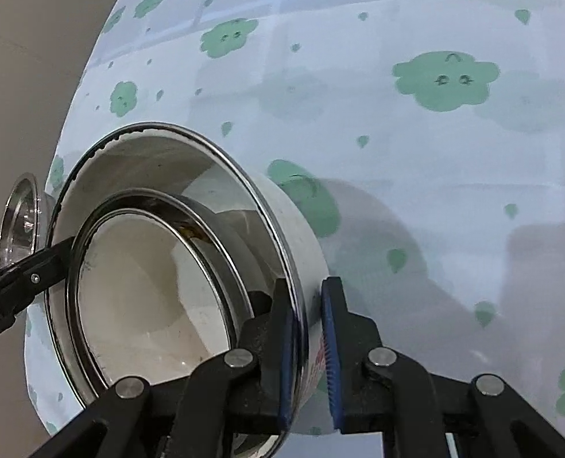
Operator: Depth of the point at (x=154, y=220) from the viewer (millimeters)? A rough figure will do. Write numbers in words.
Robot: One hundred thirty-three millimetres.
Operator: Using depth, how far is the point at (x=154, y=220) from the point at (x=28, y=271) (millimeters)? A rough figure will do. Write numbers in words.
Robot: Eighty-four millimetres.
Operator: Between the point at (x=308, y=170) and the point at (x=238, y=372), which is at greater depth?
Robot: The point at (x=308, y=170).
Operator: Which of the point at (x=301, y=171) and the point at (x=28, y=271) is at the front, depth-wise?
Robot: The point at (x=28, y=271).
Operator: Depth ordering question: the point at (x=19, y=349) in front of the point at (x=175, y=51) relative to the camera?
Robot: No.
